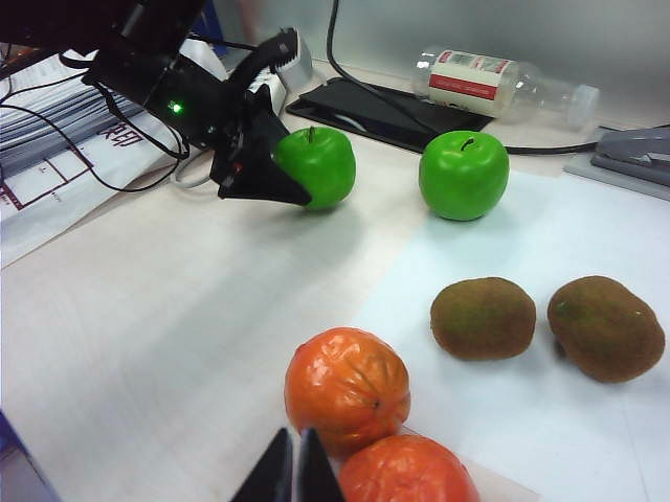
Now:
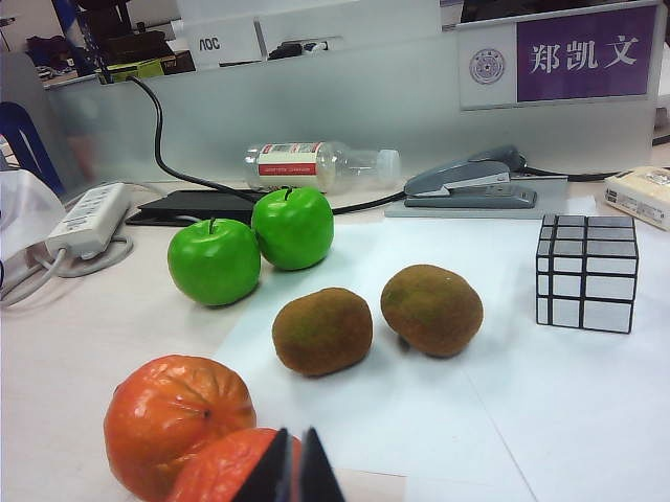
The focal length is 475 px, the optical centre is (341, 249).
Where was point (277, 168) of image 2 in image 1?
[452, 84]
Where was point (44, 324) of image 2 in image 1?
[216, 215]
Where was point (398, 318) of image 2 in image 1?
[567, 334]
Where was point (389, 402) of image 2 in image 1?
[535, 411]
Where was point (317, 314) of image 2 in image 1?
[484, 311]
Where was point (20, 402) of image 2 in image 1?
[200, 295]
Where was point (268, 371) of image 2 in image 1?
[416, 335]
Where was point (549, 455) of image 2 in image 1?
out of view
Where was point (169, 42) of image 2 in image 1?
out of view
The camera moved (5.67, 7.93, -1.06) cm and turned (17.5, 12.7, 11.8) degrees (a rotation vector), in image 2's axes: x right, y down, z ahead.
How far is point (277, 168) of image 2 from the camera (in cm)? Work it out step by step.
Match in image 1: (452, 84)
Lens distortion: small
Corrected for the turn = (452, 84) rotated by (-17.5, -12.7, -11.8) degrees = (323, 229)
Parallax in y = 229 - 168 = 61 px
Pixels from centre = 229 - 249 = -20 px
Depth = (focal length × move down - pixels from centre × move ahead) / parallax = (475 × 7.93 - (-20) × (-1.06)) / 61 = (3766.75 - 21.2) / 61 = 3745.55 / 61 = 61.4 cm
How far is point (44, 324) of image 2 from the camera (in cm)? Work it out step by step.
Match in image 1: (216, 215)
Lens distortion: small
Corrected for the turn = (216, 215) rotated by (-17.5, -12.7, -11.8) degrees = (98, 408)
Parallax in y = 408 - 324 = 84 px
Pixels from centre = 408 - 249 = 159 px
Depth = (focal length × move down - pixels from centre × move ahead) / parallax = (475 × 7.93 - 159 × (-1.06)) / 84 = (3766.75 - (-168.54)) / 84 = 3935.29 / 84 = 46.8 cm
